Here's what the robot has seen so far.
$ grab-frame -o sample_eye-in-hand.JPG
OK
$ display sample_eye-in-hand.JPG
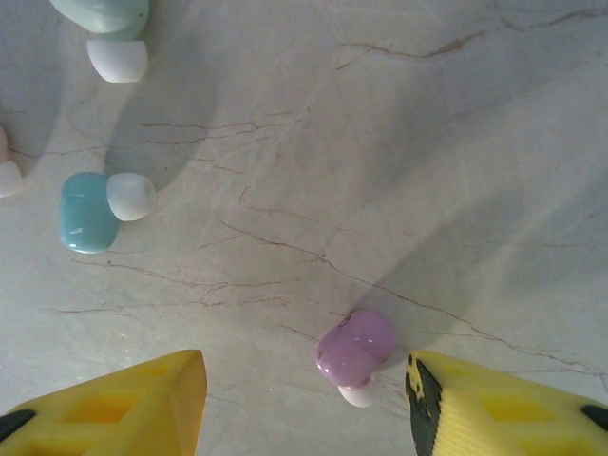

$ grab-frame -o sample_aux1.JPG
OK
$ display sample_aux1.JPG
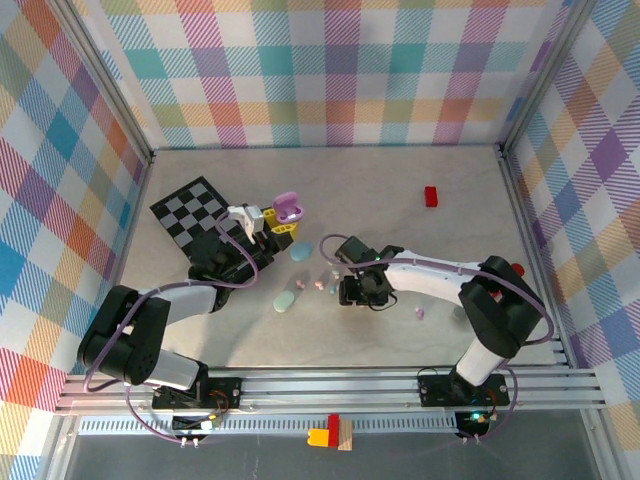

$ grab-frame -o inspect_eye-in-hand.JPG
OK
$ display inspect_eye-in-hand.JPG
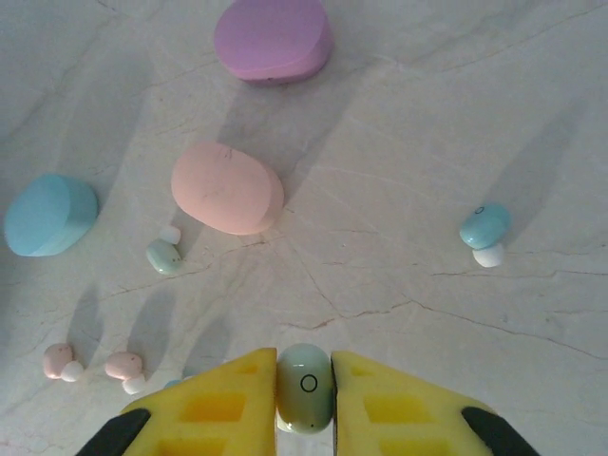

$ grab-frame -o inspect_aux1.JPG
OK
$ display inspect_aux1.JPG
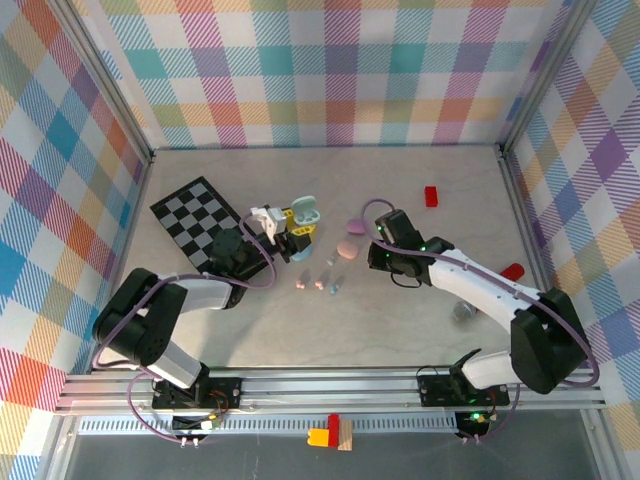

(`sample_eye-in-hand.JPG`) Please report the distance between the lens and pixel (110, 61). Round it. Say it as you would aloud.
eight centimetres

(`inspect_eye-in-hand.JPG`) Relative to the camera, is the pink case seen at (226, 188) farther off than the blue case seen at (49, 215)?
no

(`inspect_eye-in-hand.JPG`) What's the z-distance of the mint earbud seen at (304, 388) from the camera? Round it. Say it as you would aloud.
eight centimetres

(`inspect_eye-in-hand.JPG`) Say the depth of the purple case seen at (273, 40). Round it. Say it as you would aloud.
eighteen centimetres

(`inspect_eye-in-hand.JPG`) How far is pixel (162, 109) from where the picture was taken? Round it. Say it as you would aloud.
twenty-three centimetres

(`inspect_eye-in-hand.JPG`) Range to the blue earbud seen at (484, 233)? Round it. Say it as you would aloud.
sixteen centimetres

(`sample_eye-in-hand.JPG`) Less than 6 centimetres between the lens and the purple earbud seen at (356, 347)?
no

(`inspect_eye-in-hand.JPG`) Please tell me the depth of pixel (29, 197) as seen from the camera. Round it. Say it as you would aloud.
twenty-three centimetres

